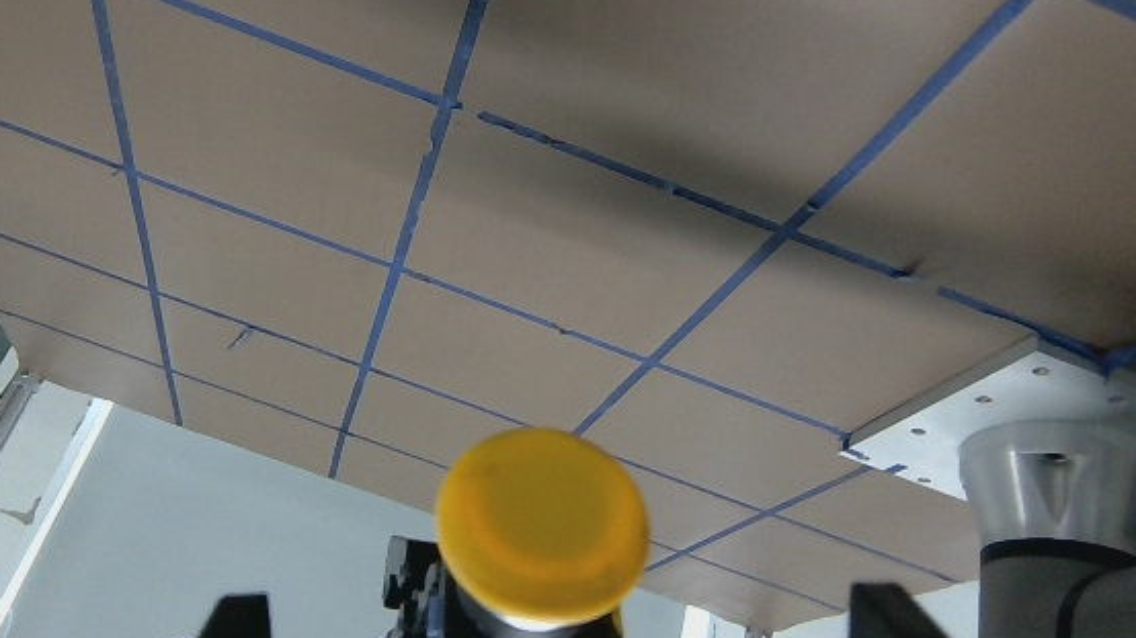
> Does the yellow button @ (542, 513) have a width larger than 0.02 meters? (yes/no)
yes
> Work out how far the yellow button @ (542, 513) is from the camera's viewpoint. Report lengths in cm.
17.7 centimeters
